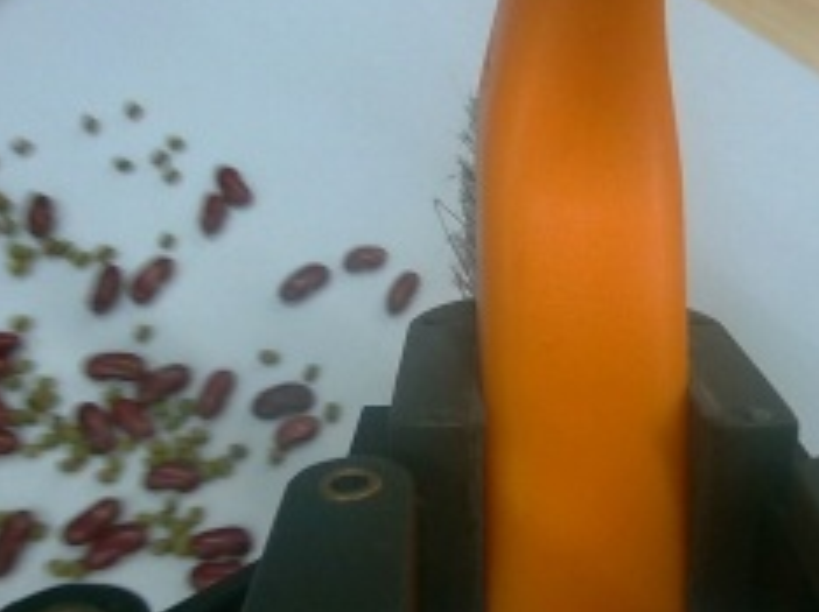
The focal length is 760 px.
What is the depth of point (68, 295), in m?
0.23
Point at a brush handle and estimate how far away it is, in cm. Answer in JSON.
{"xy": [582, 344], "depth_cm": 7.8}
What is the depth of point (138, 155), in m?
0.25
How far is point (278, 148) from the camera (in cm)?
25.6
